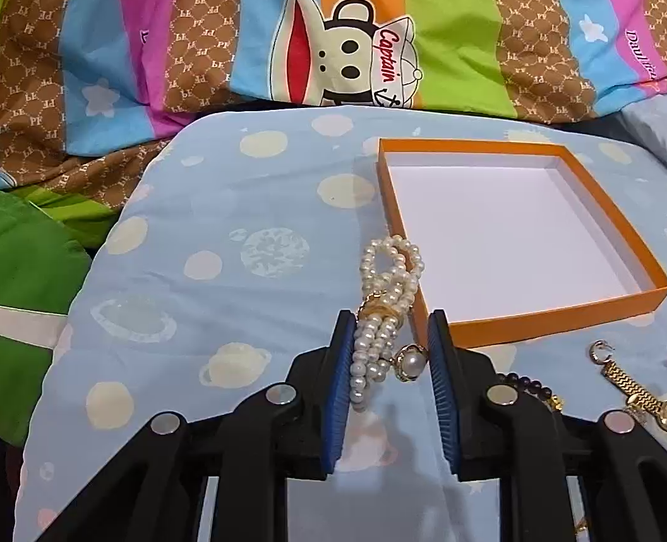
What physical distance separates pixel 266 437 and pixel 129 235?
28.8 cm

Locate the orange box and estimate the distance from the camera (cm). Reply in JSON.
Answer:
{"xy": [554, 314], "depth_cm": 21.5}

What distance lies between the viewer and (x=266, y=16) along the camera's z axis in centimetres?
44.1

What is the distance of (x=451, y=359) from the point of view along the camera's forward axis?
91 mm

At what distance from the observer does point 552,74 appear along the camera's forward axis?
17.80 inches

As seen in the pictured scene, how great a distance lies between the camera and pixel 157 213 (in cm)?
31.7

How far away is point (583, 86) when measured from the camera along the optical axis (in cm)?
43.9

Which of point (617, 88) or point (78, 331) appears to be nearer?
point (78, 331)

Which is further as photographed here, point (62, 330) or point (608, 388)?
point (62, 330)

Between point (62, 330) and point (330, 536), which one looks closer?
point (330, 536)

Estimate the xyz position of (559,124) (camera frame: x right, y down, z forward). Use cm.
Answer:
(34.8, -22.1, 49.6)

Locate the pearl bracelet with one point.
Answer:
[386,307]

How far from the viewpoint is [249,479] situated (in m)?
0.058

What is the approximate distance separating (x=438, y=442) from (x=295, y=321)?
0.379 feet

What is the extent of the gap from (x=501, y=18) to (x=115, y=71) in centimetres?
57.4

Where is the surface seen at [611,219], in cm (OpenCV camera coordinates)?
(25.0, -4.0, 28.5)

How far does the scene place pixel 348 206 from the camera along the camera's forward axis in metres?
0.323

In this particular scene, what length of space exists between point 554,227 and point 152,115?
1.814 feet

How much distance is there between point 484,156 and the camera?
1.168 ft
